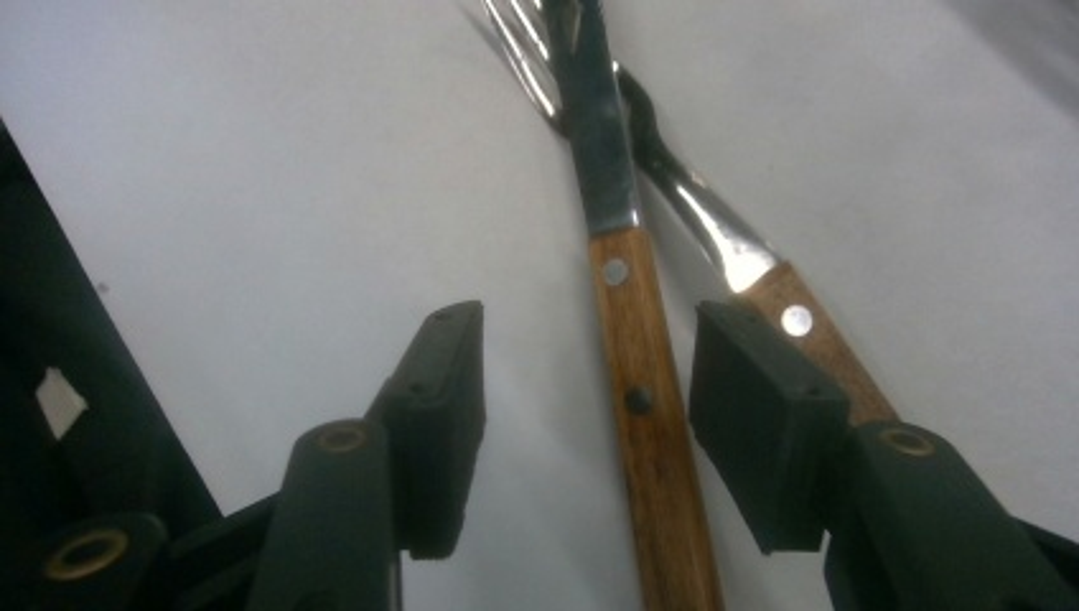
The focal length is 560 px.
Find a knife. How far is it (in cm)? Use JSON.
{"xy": [675, 563], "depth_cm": 10.9}
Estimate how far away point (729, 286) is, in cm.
11.2
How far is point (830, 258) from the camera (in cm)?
13.0
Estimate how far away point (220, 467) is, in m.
0.134
